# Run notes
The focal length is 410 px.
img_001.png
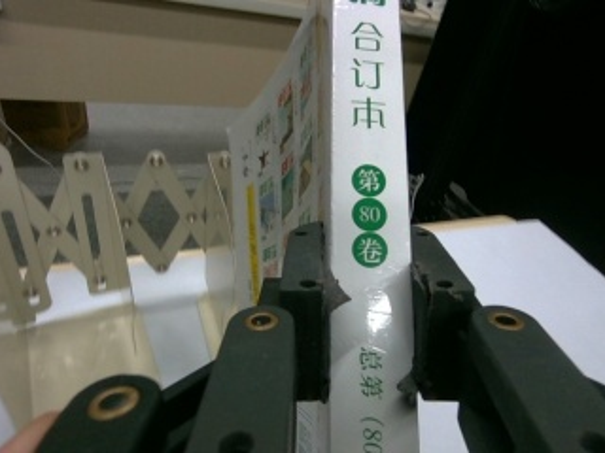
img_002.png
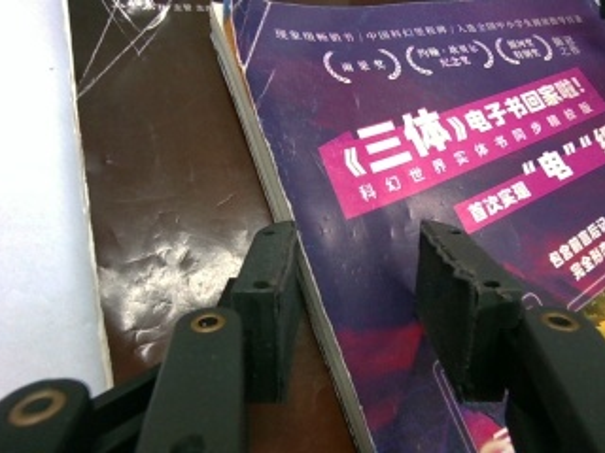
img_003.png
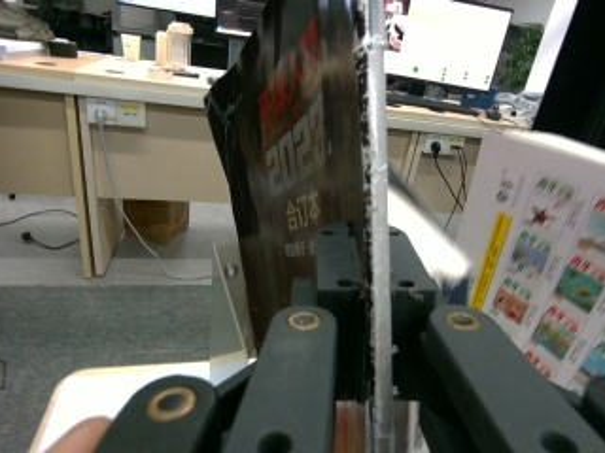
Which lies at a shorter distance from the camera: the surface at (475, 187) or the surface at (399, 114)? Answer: Should be the surface at (475, 187).
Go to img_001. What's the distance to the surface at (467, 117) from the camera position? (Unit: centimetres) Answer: That's 145.1 centimeters.
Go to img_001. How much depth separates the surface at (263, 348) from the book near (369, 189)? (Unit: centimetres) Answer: About 3.0 centimeters.
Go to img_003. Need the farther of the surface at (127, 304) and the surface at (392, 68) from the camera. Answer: The surface at (392, 68) lies farther out.
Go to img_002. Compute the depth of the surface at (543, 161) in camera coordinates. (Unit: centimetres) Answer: 13.1 centimeters from the camera.
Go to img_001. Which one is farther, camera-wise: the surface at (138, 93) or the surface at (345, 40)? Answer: It's the surface at (138, 93).
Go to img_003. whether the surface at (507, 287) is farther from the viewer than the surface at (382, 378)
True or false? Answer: true
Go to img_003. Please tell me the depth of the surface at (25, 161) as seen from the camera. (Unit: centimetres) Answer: About 135.3 centimeters from the camera.
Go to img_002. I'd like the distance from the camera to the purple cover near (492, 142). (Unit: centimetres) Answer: It's about 12.9 centimeters away.
